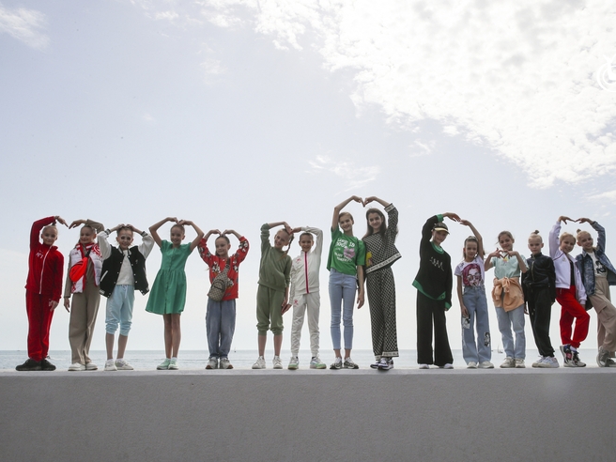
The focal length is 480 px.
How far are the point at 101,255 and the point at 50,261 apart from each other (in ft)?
1.59

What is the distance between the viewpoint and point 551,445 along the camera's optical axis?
13.4ft

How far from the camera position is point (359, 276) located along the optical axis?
4996mm

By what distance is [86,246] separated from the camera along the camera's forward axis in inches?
207

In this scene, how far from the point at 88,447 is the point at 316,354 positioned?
2128 millimetres

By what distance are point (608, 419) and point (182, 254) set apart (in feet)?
14.4

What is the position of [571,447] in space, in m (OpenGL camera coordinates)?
(2.29, -1.88, -4.10)

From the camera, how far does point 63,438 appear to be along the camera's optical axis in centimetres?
395

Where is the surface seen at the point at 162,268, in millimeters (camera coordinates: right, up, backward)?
(-1564, -402, -5210)

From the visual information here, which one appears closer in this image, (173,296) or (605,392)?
(605,392)

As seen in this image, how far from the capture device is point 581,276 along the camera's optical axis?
18.3 ft

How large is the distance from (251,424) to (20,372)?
205 centimetres

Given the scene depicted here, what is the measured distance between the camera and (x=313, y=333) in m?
4.94

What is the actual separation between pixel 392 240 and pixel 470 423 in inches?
74.7

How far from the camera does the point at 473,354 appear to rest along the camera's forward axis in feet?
16.6

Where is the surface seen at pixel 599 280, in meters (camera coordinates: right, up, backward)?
(3.40, -0.58, -5.51)

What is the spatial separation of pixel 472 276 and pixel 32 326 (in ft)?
15.1

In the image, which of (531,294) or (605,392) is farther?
(531,294)

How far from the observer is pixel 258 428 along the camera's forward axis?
156 inches

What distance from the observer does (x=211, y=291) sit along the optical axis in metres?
5.09

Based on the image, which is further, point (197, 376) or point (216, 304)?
point (216, 304)
